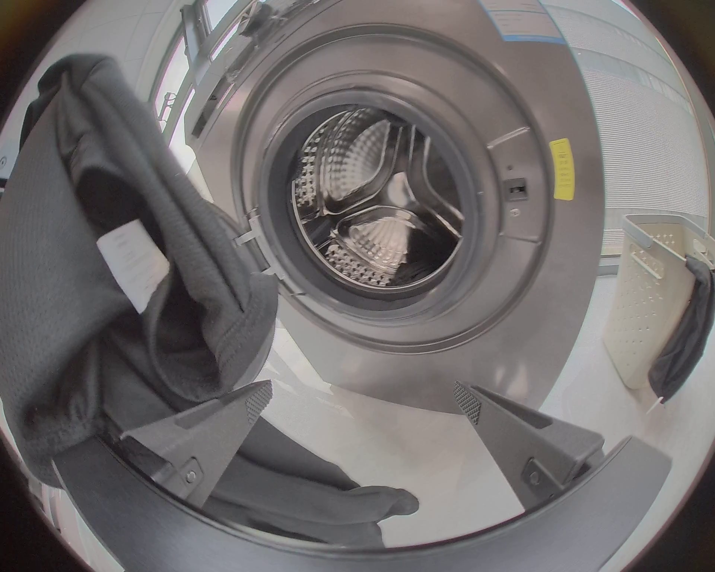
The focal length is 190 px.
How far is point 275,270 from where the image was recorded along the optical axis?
14.34 inches

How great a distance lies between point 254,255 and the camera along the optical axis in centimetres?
33.2

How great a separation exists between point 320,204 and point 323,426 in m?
0.672

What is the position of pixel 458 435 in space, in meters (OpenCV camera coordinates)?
(0.227, 0.336, 0.337)

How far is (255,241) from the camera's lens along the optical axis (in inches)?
13.16

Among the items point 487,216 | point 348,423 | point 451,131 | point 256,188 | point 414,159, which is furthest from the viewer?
point 348,423

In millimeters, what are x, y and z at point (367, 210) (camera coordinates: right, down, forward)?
(27, -212, 520)

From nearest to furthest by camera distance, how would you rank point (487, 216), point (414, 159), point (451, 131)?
point (451, 131)
point (487, 216)
point (414, 159)

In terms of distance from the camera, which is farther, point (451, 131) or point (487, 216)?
point (487, 216)

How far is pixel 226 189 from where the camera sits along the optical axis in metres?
0.295

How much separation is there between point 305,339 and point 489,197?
463mm

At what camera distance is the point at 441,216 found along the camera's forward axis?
0.440 metres

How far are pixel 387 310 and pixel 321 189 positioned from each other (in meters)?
0.427

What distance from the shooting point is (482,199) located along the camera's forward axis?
15.7 cm

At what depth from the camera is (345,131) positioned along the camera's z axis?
425 millimetres

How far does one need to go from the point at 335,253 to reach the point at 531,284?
19.94 inches

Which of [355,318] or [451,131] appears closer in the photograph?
[451,131]

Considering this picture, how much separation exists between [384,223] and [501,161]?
1.311 feet

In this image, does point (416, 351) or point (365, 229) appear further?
point (365, 229)

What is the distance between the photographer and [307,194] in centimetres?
51.5

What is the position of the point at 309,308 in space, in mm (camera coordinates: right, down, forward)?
(-101, 46, 395)

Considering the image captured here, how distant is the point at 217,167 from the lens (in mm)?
274

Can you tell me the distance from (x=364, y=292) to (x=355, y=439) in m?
0.395
